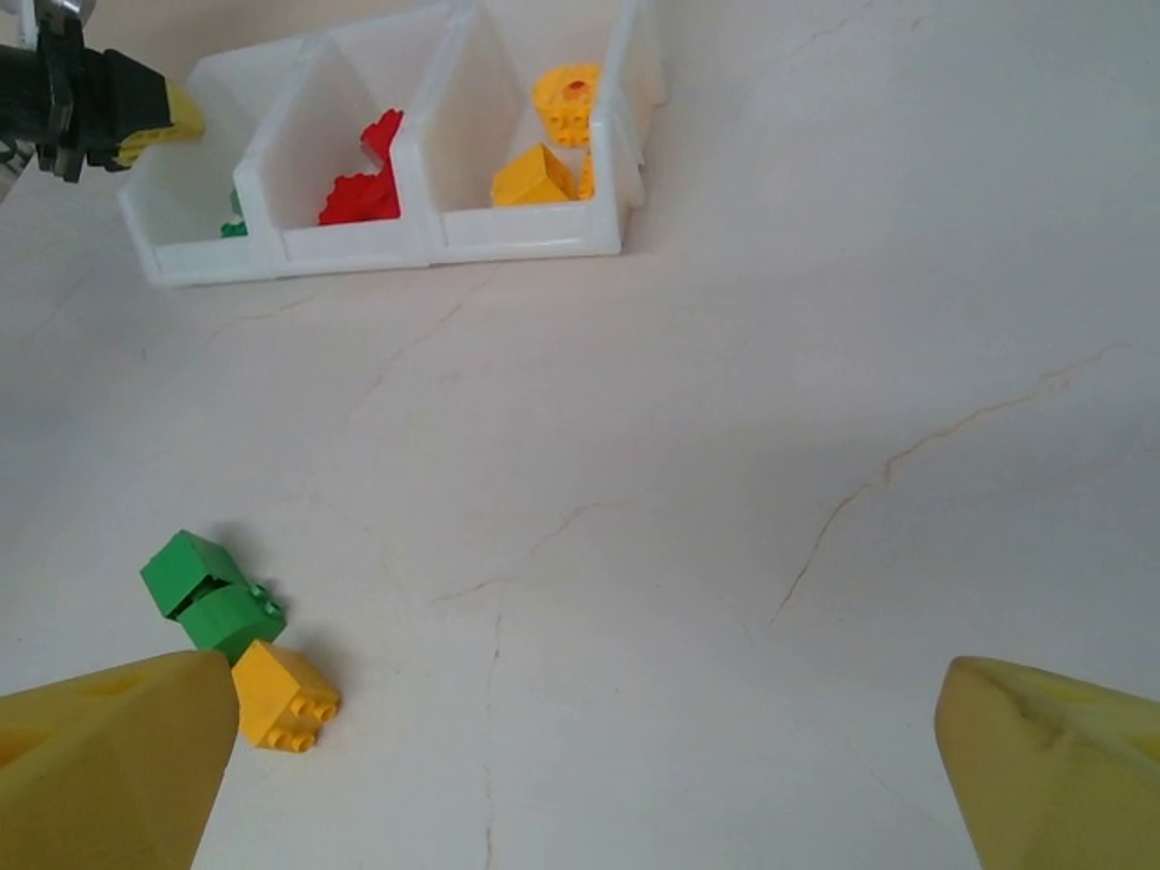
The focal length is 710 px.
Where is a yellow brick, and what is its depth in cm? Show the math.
Position in the image: (533, 180)
Edges: (496, 177), (568, 171)
Apparent span = sqrt((568 - 496)^2 + (177 - 171)^2) = 72 px
Physical span ≈ 4.3 cm
Distance from the camera = focal length * physical span / apparent span = 710 * 4.3 / 72 = 42.4 cm
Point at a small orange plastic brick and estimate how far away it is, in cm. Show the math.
Position in the image: (287, 698)
Edges: (240, 662), (316, 739)
Apparent span = sqrt((316 - 240)^2 + (739 - 662)^2) = 108 px
Physical span ≈ 5.0 cm
Distance from the camera = focal length * physical span / apparent span = 710 * 5.0 / 108 = 32.9 cm
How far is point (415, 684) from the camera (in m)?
0.330
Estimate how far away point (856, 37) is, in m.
0.431
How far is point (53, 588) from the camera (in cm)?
44.1
